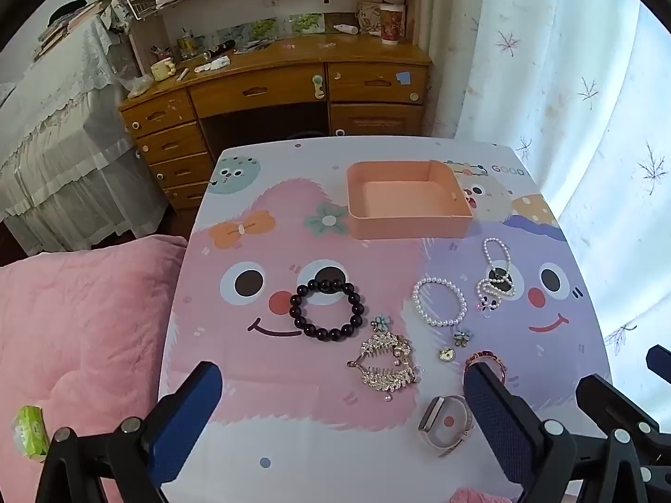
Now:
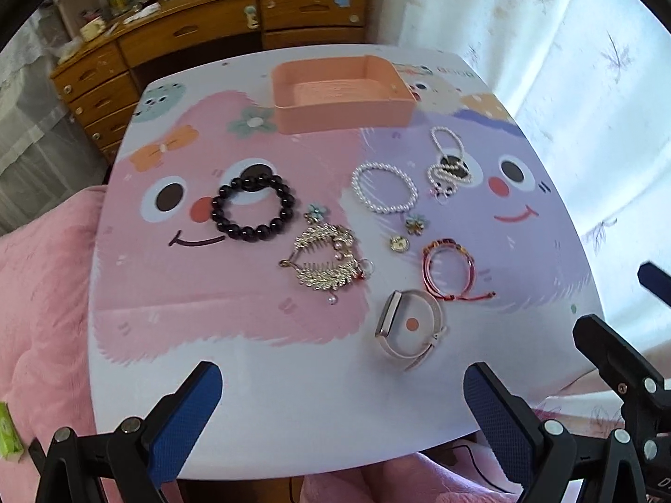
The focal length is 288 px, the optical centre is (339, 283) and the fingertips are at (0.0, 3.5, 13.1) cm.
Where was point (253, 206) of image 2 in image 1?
[327, 307]
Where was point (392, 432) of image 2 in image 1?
out of view
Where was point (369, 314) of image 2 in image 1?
[416, 410]
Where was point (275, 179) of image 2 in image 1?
[348, 286]
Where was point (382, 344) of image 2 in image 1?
[423, 436]
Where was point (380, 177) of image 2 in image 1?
[437, 291]
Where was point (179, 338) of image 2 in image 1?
[252, 411]
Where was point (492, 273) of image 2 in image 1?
[520, 379]
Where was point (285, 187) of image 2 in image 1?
[356, 295]
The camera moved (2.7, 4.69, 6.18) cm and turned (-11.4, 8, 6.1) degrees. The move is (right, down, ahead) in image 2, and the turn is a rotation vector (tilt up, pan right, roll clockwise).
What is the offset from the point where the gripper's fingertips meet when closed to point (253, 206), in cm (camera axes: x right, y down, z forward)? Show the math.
In image 1: (327, 307)
Lens distortion: too large to triangulate
Depth by eye: about 29.5 cm
Right of the camera: about -9.4 cm
Down from the camera: about -8.4 cm
From the fingertips = (right, down, depth) - fingertips = (-9.4, -8.4, 29.5) - (0.0, 3.5, 13.1) = (-9.4, -11.9, 16.4) cm
Between the fingers? no
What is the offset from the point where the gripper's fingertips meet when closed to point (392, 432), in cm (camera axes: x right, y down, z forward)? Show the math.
In image 1: out of view, so can't triangulate
Depth by eye: about 23.3 cm
Right of the camera: about 4.8 cm
Down from the camera: about 13.5 cm
From the fingertips = (right, down, depth) - fingertips = (4.8, 13.5, 23.3) - (0.0, 3.5, 13.1) = (4.8, 10.0, 10.2) cm
Between the fingers? no
